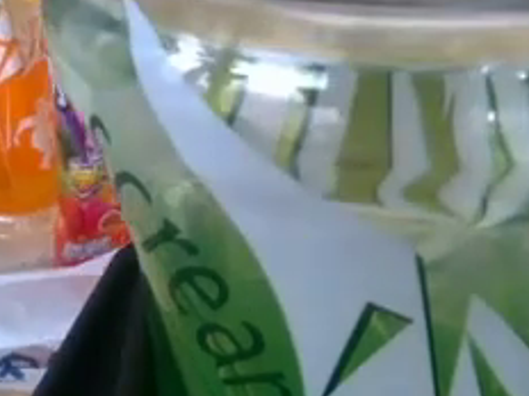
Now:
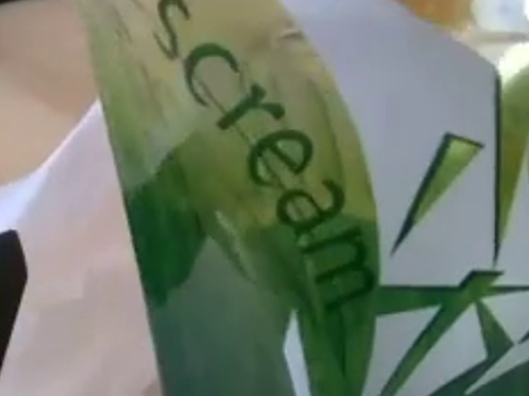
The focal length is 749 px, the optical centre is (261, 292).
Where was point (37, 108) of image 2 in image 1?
out of view
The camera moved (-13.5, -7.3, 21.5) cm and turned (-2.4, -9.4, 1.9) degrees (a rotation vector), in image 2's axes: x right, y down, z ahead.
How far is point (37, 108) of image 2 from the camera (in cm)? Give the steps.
Match in image 1: out of view, so can't triangulate
Estimated depth ≈ 41.6 cm
